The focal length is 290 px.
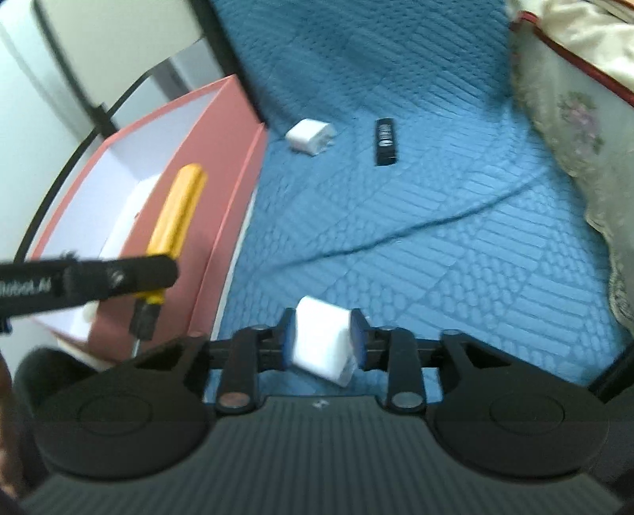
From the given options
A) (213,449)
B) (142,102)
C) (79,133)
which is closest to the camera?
(213,449)

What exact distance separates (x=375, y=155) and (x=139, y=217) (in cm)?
25.3

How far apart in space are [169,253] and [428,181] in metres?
0.243

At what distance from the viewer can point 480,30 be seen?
25.1 cm

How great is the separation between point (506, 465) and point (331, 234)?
0.824 feet

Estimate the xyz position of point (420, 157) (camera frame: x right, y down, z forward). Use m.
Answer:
(0.109, -0.096, 0.303)

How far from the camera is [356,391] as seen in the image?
191mm

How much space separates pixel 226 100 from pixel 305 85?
0.351 ft

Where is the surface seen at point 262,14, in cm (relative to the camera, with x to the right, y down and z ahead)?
(-7.1, -27.7, 27.1)

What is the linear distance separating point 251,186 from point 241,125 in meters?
0.079

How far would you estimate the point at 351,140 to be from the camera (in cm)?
35.3

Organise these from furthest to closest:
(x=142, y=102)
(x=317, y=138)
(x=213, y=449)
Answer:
(x=142, y=102) → (x=317, y=138) → (x=213, y=449)

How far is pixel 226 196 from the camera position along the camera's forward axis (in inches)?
11.80

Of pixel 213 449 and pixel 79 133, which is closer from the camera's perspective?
pixel 213 449

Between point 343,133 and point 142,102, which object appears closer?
point 343,133

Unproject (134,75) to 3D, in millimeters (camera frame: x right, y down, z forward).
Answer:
(-298, -268, 340)

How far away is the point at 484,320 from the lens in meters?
0.189

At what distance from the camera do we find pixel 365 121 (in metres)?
0.359

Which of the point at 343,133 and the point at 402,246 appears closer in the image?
the point at 402,246

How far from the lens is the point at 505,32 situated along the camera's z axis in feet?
0.788

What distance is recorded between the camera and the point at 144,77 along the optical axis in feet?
2.236

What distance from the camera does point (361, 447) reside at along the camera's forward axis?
4.4 cm

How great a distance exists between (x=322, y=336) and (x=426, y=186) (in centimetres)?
20.0
